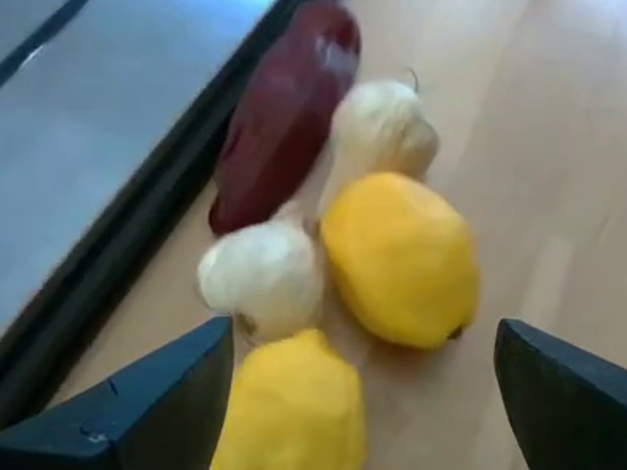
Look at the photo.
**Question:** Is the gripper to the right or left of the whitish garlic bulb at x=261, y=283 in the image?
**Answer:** right

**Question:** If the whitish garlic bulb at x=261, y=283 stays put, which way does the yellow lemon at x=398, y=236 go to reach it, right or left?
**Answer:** left

